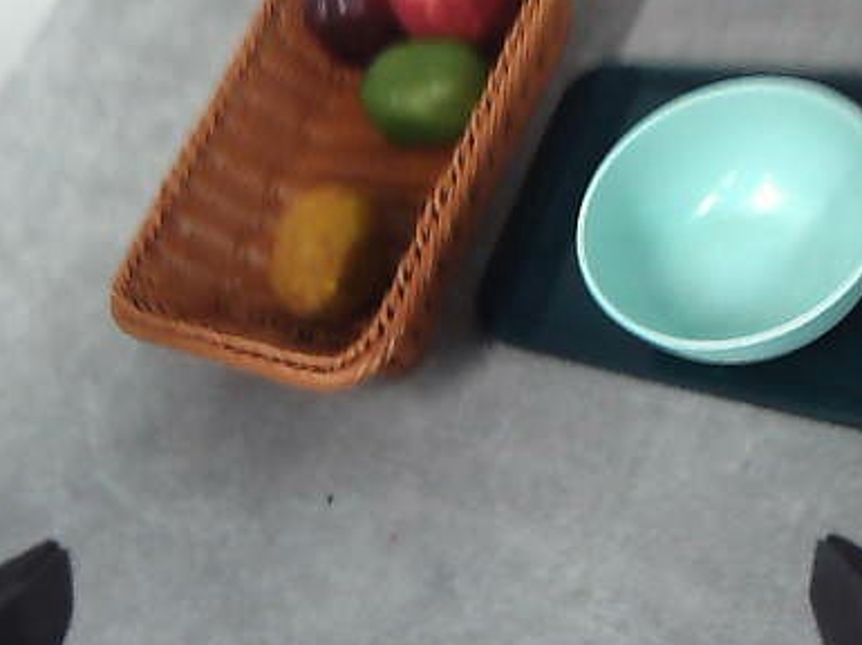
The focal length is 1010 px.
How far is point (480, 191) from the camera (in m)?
0.49
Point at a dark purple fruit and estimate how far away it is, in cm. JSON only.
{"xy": [350, 19], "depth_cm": 54.4}
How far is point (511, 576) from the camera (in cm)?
42.7
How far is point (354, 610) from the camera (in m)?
0.46
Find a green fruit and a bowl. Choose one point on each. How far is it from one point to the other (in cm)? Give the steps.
Green fruit: pixel (419, 90), depth ~ 49.9 cm
Bowl: pixel (733, 220), depth ~ 43.7 cm
Gap across the image ~ 15.4 cm
Depth gap = 49.9 - 43.7 = 6.2 cm
Distance = sqrt(gap across the image**2 + depth gap**2) = sqrt(15.4**2 + 6.2**2) = 16.6 cm
